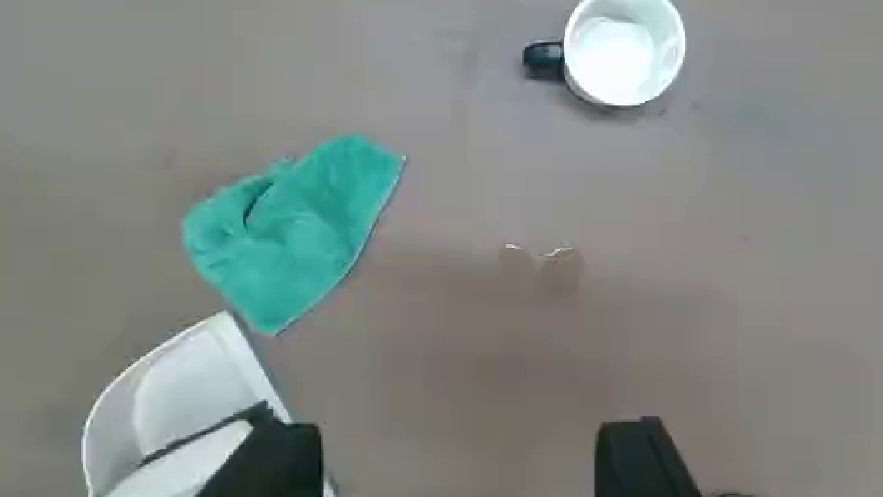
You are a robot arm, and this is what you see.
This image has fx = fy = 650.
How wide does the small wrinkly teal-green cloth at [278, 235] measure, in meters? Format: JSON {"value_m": 0.119}
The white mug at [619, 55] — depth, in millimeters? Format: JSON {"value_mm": 572}
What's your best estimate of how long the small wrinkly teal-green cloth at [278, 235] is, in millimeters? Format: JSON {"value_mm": 206}
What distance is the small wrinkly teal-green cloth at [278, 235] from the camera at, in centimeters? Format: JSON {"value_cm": 58.0}
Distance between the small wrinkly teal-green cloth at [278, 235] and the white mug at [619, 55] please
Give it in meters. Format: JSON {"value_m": 0.345}
